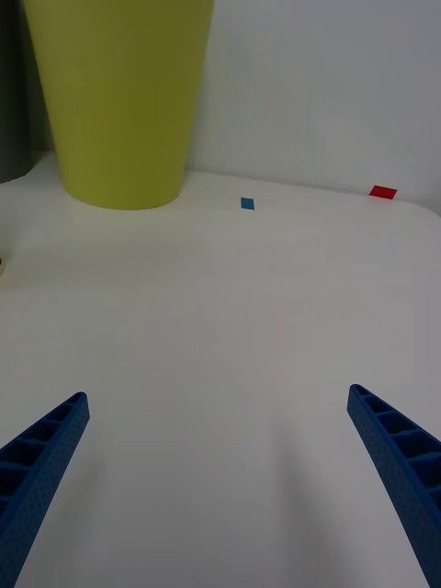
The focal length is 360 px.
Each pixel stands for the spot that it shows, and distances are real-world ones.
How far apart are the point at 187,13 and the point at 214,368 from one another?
1.083ft

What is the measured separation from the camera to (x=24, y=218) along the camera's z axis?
15.67 inches

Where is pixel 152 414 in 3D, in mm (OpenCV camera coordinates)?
(-41, 75, 230)

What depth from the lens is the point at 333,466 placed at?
22.0cm

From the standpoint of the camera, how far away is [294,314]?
13.15 inches

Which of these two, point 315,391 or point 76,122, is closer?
point 315,391

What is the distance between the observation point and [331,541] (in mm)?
186

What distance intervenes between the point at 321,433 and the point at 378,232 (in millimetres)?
367

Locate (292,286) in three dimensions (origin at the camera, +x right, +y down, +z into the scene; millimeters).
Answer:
(78, -11, 370)

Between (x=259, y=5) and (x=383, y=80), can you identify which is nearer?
(x=259, y=5)

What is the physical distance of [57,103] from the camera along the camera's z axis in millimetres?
379

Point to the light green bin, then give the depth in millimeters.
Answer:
[124, 96], 360 millimeters

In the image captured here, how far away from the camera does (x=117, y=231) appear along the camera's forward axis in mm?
406

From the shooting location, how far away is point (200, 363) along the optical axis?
270 mm

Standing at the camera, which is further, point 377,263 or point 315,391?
point 377,263

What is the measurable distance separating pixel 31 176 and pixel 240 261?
318 mm

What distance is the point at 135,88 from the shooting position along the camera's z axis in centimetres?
35.8

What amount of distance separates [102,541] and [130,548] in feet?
0.045
